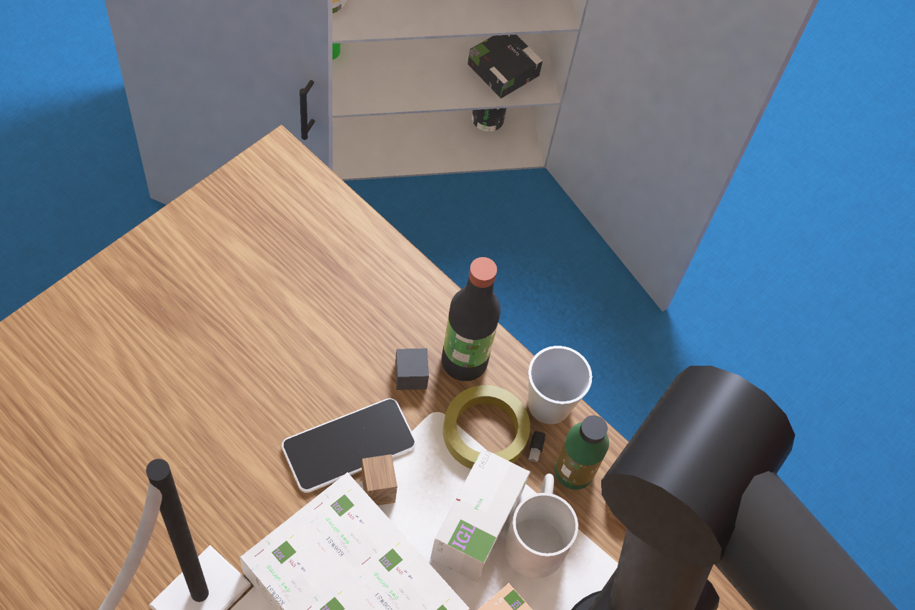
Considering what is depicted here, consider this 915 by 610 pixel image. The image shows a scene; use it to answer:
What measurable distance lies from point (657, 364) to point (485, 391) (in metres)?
0.978

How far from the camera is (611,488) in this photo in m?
0.963

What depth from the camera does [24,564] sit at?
141.9 cm

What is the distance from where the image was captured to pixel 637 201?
7.842 ft

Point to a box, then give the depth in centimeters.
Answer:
[479, 515], 141.3 centimeters

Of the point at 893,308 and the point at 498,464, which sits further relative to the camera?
the point at 893,308

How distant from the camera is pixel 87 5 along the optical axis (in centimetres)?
276.3

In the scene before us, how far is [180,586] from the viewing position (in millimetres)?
1407

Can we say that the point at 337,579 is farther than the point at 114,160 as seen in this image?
No

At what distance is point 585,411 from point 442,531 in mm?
275

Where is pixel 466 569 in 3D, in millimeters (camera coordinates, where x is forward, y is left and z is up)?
(1431, -10, -304)

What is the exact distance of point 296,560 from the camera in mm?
1385

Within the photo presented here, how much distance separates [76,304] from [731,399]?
94.2cm

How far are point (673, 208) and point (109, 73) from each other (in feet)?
4.106

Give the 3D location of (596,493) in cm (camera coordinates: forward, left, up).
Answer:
(152.0, -17.0, -23.0)

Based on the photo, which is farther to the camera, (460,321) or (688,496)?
(460,321)

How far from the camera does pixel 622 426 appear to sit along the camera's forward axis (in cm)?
238.2

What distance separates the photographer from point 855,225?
8.715 ft
